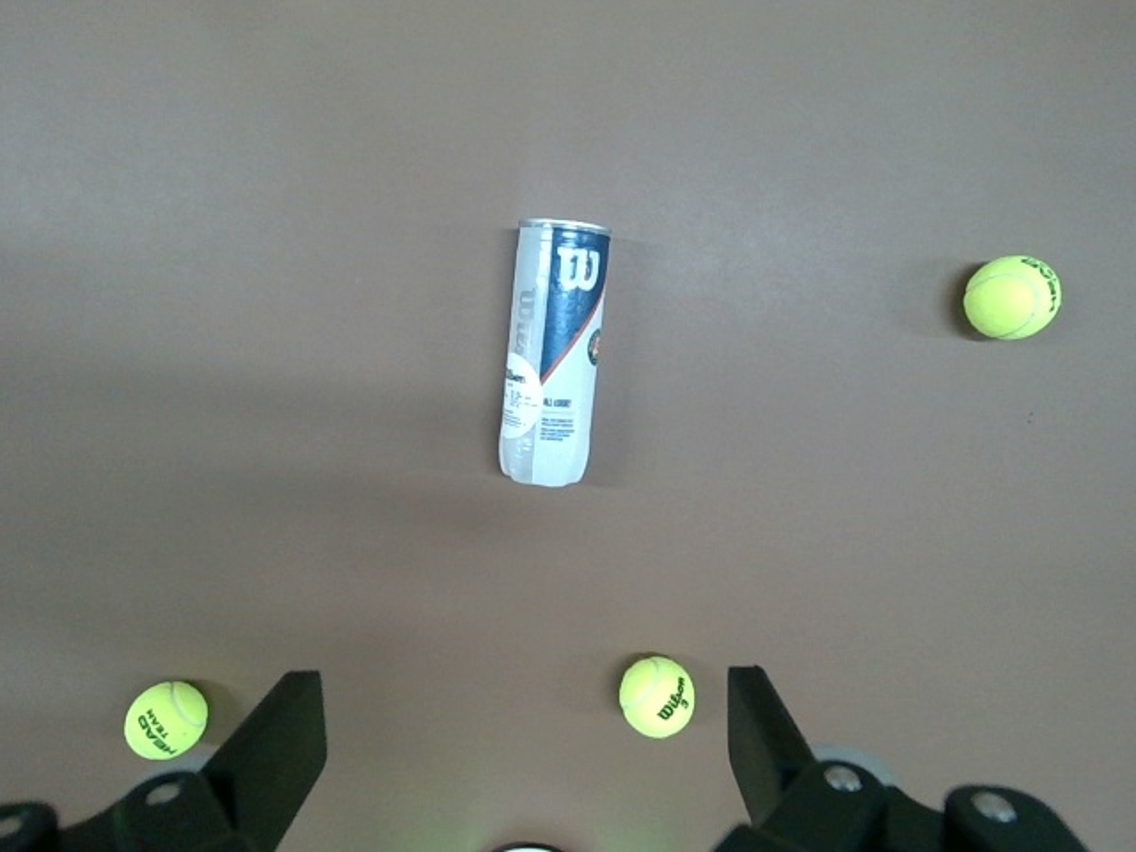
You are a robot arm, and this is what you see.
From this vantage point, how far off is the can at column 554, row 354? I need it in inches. 21.0 inches
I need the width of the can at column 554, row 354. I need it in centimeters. 7.2 centimeters
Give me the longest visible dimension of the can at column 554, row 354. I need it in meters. 0.206 meters
